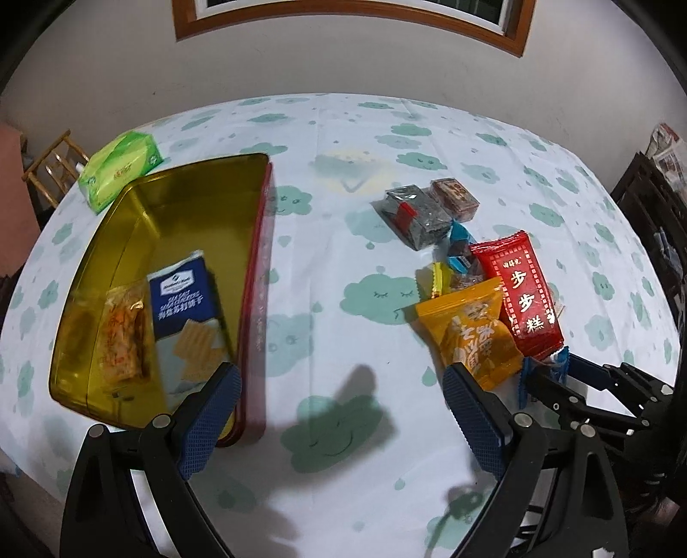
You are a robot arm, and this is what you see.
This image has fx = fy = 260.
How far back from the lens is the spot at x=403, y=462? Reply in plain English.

Around 13.9 cm.

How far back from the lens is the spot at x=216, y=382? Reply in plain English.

Around 8.7 cm.

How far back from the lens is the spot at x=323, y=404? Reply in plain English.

Around 15.7 cm.

